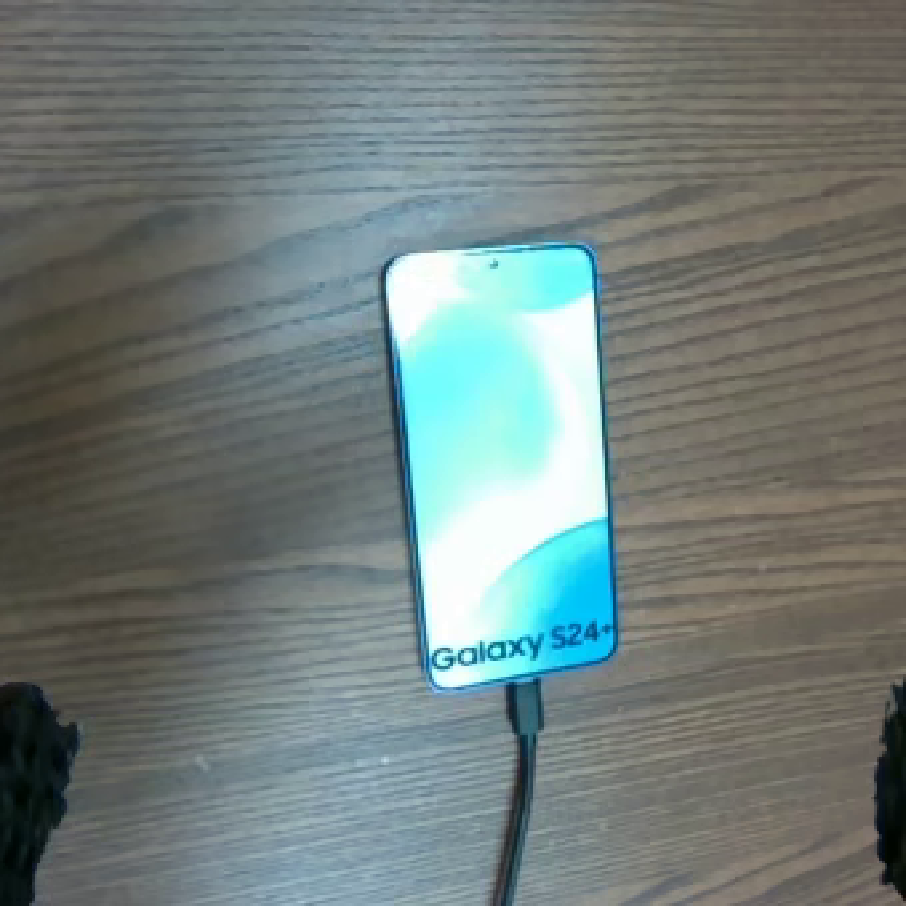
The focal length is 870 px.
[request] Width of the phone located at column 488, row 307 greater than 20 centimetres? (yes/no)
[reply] No
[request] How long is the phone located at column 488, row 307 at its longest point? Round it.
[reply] 16 centimetres
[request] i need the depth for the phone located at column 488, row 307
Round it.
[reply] 30 centimetres
